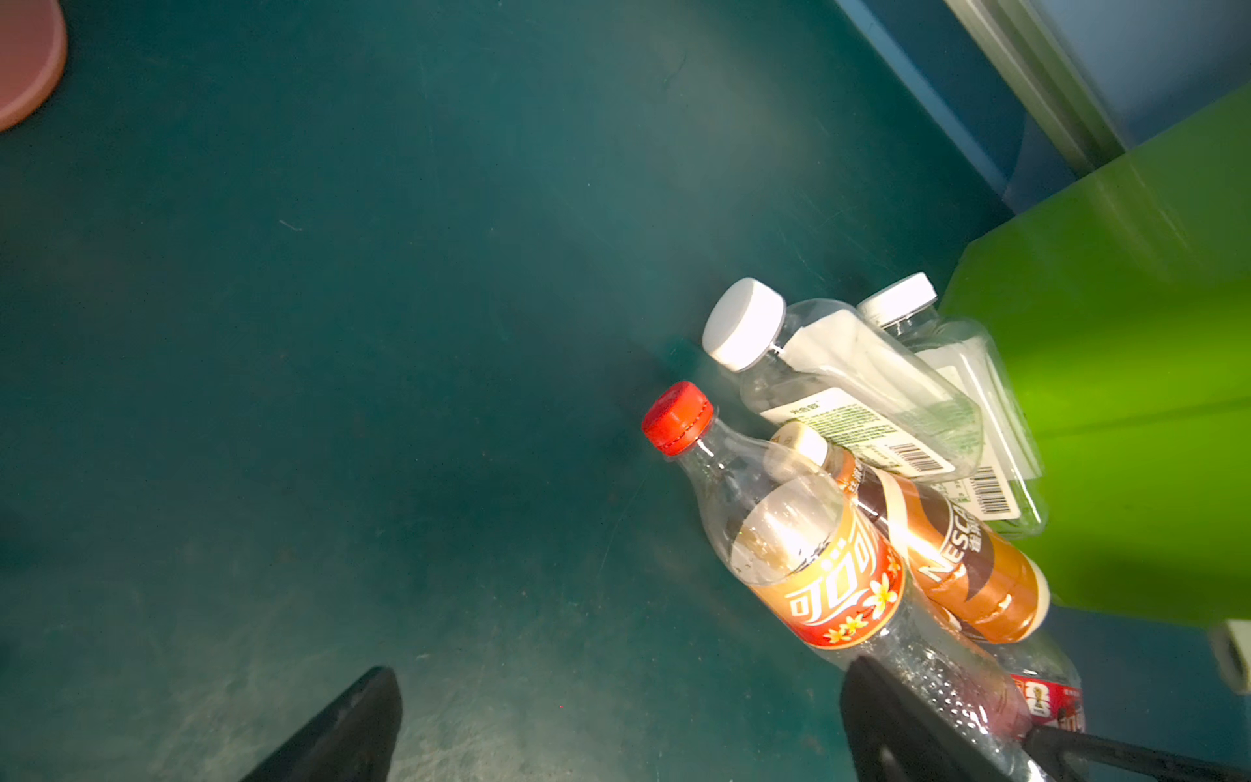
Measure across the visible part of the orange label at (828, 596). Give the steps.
True size ≈ 5.4 cm
Endpoints: (791, 629), (889, 545)
Size in pixels = √((889 - 791)² + (629 - 545)²) = 129 px
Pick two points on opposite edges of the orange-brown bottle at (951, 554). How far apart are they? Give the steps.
True size ≈ 15.2 cm
Endpoints: (802, 423), (1035, 628)
Size in pixels = √((1035 - 802)² + (628 - 423)²) = 310 px
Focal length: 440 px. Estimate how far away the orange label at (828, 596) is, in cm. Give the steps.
Distance = focal length · true size / size in pixels = 440 · 5.4 / 129 = 18.4 cm
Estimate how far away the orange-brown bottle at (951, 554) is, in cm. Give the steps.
Distance = focal length · true size / size in pixels = 440 · 15.2 / 310 = 21.6 cm
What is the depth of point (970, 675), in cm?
20.2
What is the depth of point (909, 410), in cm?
21.5
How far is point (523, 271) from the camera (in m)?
0.207
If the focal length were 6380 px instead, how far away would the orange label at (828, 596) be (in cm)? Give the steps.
Distance = focal length · true size / size in pixels = 6380 · 5.4 / 129 = 267.1 cm
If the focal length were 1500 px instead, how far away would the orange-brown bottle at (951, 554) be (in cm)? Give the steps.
Distance = focal length · true size / size in pixels = 1500 · 15.2 / 310 = 73.5 cm
